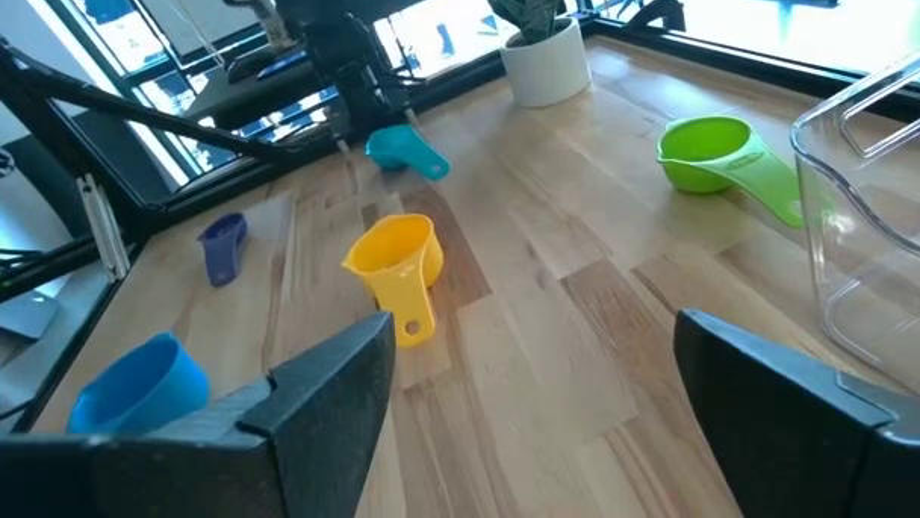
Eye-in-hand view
If the hand keeps moving straight where it points, how far until the fingertips are level with the yellow cup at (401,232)? Around 11.0 inches forward.
How big is the sideways gap from the hand to the yellow cup, and which way? I'd say 3.4 inches left.
